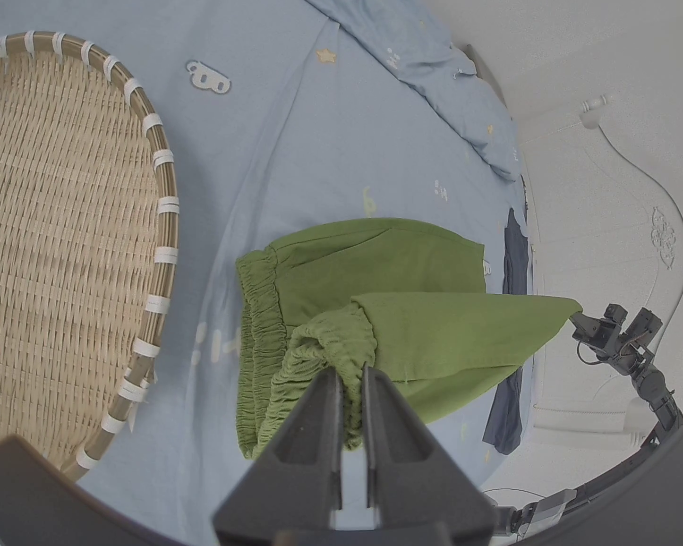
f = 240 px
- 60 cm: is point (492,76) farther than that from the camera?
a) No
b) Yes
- b
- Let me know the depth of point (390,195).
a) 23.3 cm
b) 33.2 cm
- b
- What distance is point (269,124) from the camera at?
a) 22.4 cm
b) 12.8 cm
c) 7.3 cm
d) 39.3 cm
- a
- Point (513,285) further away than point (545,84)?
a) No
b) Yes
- a
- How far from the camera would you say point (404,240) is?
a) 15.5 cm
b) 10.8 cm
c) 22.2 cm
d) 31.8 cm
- d
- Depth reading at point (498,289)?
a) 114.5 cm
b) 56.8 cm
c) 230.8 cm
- b
